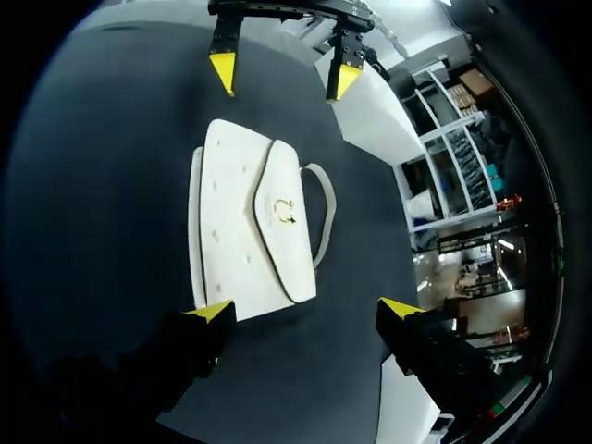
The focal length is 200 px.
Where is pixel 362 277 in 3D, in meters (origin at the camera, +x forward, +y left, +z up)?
(0.368, -0.110, -0.094)

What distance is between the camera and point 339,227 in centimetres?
35.4

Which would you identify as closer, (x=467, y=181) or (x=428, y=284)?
(x=467, y=181)

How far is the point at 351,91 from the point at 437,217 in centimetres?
220.2

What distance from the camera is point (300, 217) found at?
22.2 cm

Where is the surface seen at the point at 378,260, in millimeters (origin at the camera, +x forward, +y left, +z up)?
(427, -168, -72)

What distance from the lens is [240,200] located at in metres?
0.17

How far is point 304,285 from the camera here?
8.03 inches

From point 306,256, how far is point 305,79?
49.7cm

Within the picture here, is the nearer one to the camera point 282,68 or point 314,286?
point 314,286

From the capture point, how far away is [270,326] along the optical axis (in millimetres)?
221

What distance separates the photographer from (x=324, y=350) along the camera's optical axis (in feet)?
0.87

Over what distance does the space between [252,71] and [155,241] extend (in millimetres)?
377

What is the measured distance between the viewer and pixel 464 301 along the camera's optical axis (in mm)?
2815

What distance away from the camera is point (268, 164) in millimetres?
201

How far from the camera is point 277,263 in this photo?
18.4 centimetres

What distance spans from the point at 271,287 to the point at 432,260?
3.83 m

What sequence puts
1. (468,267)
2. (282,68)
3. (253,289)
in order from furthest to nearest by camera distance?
(468,267)
(282,68)
(253,289)

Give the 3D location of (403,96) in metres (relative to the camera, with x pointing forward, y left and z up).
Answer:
(2.255, -1.523, 2.071)

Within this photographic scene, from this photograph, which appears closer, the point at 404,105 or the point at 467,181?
the point at 467,181

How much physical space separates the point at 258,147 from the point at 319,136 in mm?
230

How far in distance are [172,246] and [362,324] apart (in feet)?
1.12

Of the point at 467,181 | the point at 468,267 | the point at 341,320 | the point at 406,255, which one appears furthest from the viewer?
the point at 468,267
